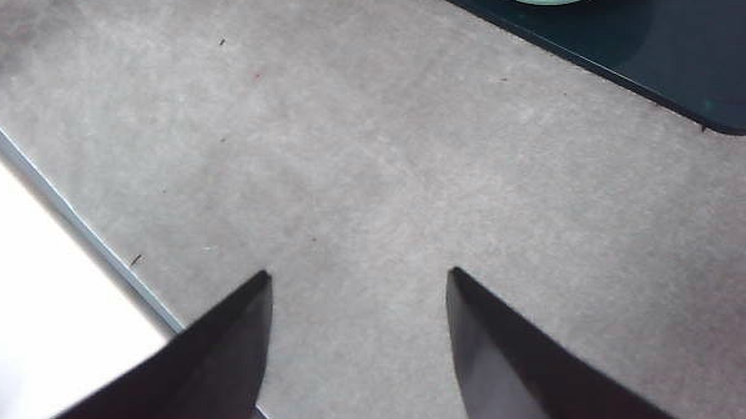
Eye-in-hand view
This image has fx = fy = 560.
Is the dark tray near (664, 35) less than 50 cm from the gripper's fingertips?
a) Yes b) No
a
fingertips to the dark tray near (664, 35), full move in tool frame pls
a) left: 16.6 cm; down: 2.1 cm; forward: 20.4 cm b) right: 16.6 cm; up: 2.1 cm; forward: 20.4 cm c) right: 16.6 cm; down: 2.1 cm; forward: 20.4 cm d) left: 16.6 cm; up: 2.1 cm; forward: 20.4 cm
b
